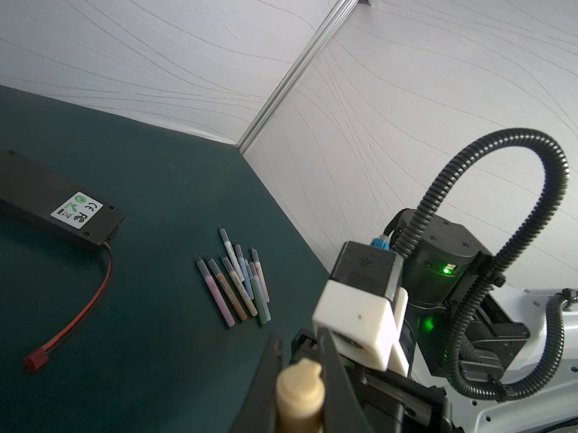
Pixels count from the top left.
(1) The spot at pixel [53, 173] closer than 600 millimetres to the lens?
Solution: yes
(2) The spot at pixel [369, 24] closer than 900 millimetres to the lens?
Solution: yes
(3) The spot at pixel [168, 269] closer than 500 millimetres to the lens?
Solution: yes
